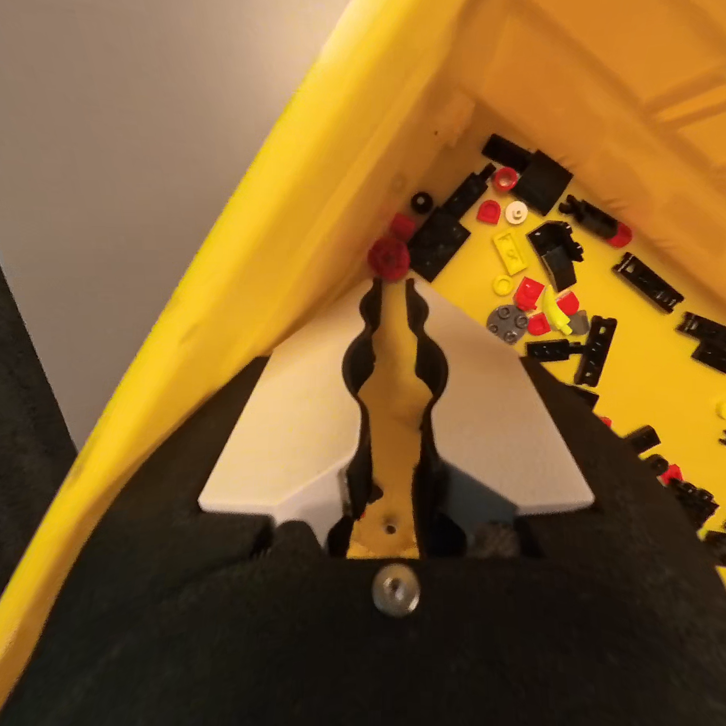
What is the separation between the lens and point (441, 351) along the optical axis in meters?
0.098

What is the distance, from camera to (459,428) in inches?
3.05

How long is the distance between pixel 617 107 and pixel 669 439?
0.140 m

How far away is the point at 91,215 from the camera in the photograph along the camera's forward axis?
16.0 centimetres

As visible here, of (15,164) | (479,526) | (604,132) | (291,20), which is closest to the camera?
(479,526)

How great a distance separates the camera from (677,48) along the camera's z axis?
0.198 ft

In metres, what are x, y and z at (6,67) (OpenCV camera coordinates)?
(-0.127, -0.107, 0.144)

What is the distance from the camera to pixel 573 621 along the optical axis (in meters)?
0.049

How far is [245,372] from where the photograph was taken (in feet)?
0.309

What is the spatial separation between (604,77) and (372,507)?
180 mm

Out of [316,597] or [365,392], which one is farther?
[365,392]

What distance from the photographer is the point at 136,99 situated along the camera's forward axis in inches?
5.58

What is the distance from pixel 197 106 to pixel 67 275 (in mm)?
89

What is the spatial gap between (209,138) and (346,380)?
0.113 m

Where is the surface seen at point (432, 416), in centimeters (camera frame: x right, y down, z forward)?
(1.5, 1.1, 8.0)

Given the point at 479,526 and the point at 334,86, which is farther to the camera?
the point at 479,526

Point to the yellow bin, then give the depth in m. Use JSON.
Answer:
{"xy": [640, 23], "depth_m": 0.060}

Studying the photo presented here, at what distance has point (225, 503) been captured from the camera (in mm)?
69
